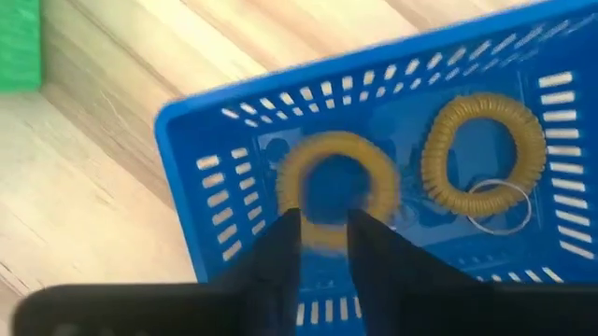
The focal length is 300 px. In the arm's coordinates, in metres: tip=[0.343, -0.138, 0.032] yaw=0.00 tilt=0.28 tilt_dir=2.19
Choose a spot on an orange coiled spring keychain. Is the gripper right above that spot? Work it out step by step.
Orange coiled spring keychain: pixel (338, 188)
Where the gripper would land: (331, 197)
Gap right in the picture: about 0.004 m
Gap up in the picture: about 0.004 m
Picture right, in the arm's axes = (cos(yaw), sin(yaw)) = (cos(0.00), sin(0.00)) = (1.000, 0.000)
Picture up, in the arm's axes = (-sin(yaw), cos(yaw)) = (0.000, 1.000)
Move = gap right * picture right + gap up * picture up = 0.004 * (1.000, 0.000) + 0.004 * (0.000, 1.000) = (0.004, 0.004) m
New position = tip + move = (0.343, -0.138) + (0.004, 0.004) = (0.347, -0.134) m
Length of the move = sqrt(0.004^2 + 0.004^2) = 0.006 m
Lined up (within 0.02 m)? 0.006 < 0.02, so yes
